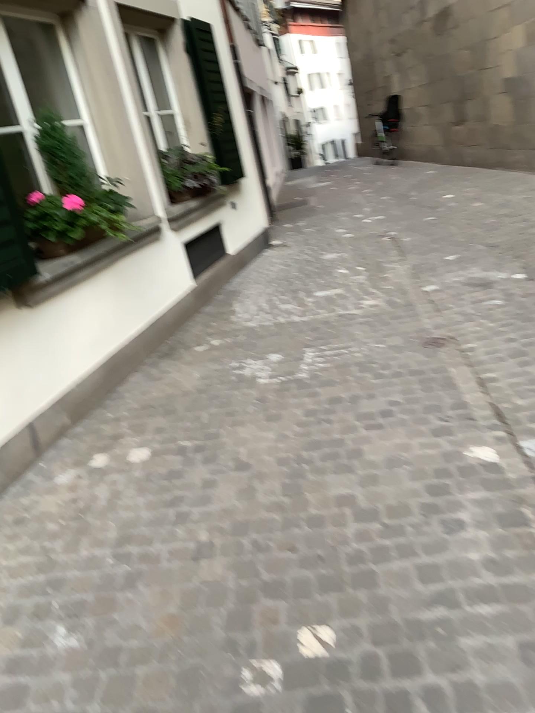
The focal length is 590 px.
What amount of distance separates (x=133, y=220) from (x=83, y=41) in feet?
4.08

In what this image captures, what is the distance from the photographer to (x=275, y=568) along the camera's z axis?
2.03 meters

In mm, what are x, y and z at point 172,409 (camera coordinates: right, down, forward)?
(-543, 312, 3357)

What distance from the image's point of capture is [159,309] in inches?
178

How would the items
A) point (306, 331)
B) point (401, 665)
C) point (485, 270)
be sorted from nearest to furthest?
1. point (401, 665)
2. point (306, 331)
3. point (485, 270)

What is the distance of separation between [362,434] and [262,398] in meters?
0.73

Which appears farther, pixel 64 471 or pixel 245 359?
pixel 245 359

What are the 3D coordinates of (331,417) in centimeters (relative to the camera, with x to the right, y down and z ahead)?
(32, 32, 296)

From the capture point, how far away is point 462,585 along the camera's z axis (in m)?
1.84

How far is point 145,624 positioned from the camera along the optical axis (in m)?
1.89

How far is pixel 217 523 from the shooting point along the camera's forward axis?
2.32m

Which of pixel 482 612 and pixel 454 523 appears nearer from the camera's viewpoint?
pixel 482 612

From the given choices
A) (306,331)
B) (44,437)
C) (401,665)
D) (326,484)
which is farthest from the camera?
(306,331)

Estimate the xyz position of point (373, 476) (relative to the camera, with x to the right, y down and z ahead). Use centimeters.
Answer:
(43, 50, 244)

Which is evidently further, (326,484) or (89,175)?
(89,175)

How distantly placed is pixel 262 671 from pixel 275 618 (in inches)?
7.4

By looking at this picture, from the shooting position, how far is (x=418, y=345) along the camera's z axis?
3.65m

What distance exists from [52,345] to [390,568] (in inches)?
87.8

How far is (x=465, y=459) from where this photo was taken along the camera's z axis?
2.44 meters

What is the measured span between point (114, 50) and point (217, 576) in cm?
372

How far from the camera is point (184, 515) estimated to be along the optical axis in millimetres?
2404

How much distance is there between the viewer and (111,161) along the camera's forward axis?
14.4 ft

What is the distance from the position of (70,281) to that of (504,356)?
252 cm
